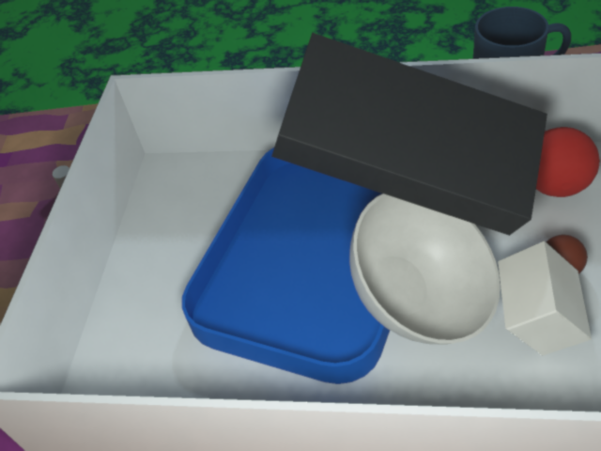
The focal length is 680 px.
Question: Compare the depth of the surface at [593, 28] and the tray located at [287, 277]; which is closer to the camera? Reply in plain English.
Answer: Comparing the surface at [593, 28] and the tray located at [287, 277], the smaller distance from the camera belongs to the tray located at [287, 277].

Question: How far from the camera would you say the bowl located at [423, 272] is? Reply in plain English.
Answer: The distance from the camera to the bowl located at [423, 272] is 66 cm.

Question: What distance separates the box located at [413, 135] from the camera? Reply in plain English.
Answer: The distance from the camera to the box located at [413, 135] is 59 cm.

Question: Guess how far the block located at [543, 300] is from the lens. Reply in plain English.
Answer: Along the camera's viewing axis, the block located at [543, 300] is 57 cm out.

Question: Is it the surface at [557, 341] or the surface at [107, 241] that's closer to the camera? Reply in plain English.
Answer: Of the two, the surface at [557, 341] and the surface at [107, 241], the one nearest the camera is the surface at [557, 341].

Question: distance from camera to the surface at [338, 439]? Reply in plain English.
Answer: The range from the camera to the surface at [338, 439] is 51 cm.

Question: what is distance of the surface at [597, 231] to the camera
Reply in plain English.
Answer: The camera is separated from the surface at [597, 231] by 69 cm.

